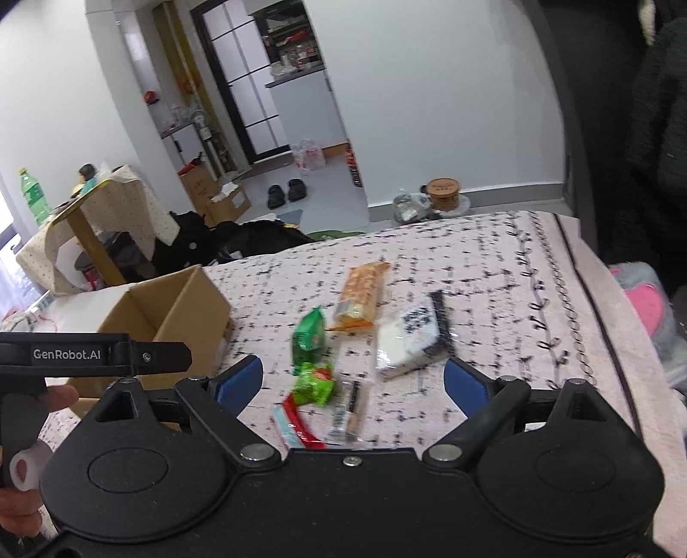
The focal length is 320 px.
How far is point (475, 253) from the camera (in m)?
0.34
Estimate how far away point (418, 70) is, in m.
0.99
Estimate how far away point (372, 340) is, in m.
0.30
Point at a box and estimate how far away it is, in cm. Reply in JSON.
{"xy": [175, 307], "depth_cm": 28.9}
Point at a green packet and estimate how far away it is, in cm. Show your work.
Pixel: (308, 336)
Edge pixels: (291, 341), (324, 340)
Size in the image = sqrt((324 - 291)^2 + (341 - 340)^2) = 33 px
Real size: about 3.1 cm
Distance = focal length * real size / size in the image = 320 * 3.1 / 33 = 30.1 cm
